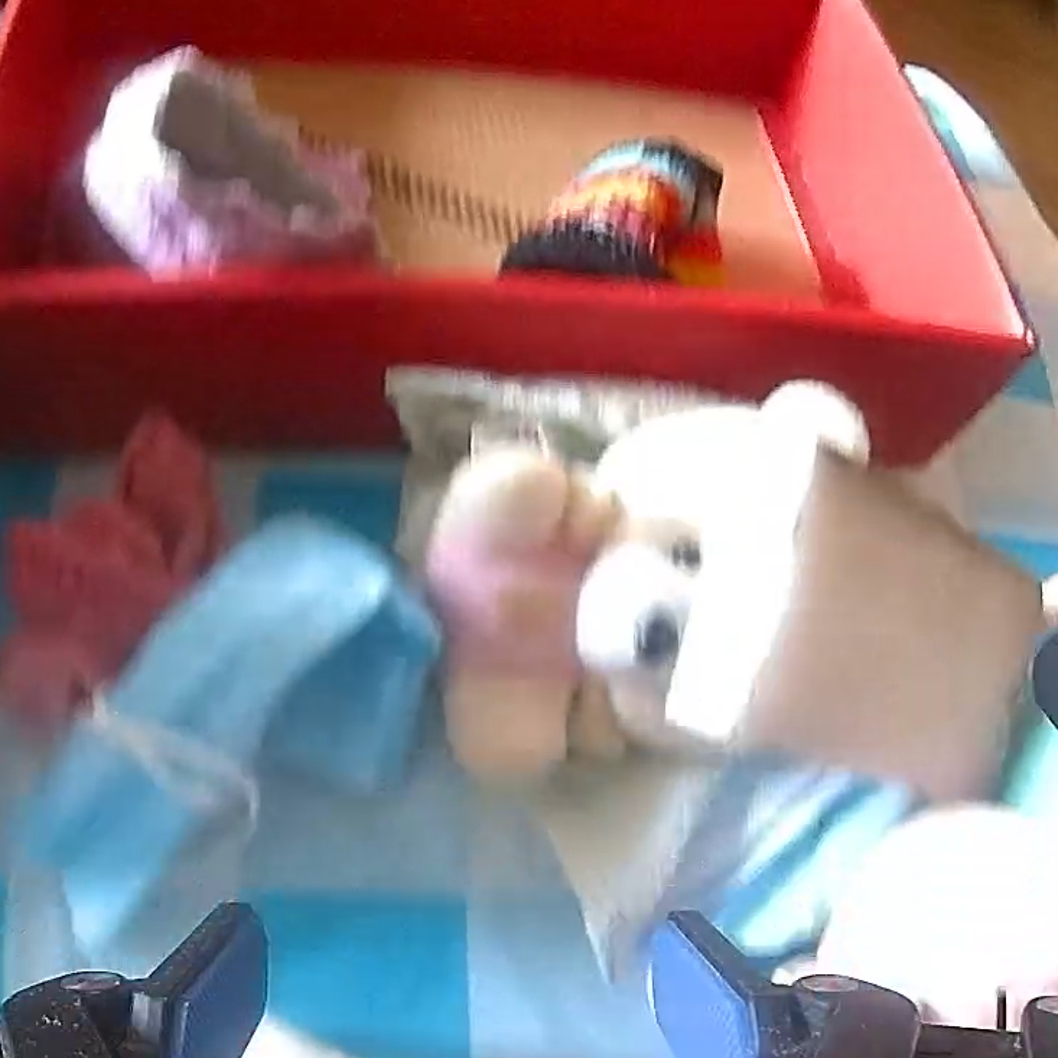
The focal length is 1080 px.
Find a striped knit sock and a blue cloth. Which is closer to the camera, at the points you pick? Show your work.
Striped knit sock: pixel (638, 210), depth ≈ 26.6 cm
Blue cloth: pixel (251, 690), depth ≈ 21.2 cm
Depths: 21.2 < 26.6
Closer: blue cloth
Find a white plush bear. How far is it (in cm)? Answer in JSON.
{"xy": [658, 575], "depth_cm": 21.8}
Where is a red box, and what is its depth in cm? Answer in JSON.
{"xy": [469, 322], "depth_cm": 23.3}
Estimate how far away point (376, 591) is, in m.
0.214
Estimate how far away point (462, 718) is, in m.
0.240
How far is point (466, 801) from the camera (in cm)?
26.3
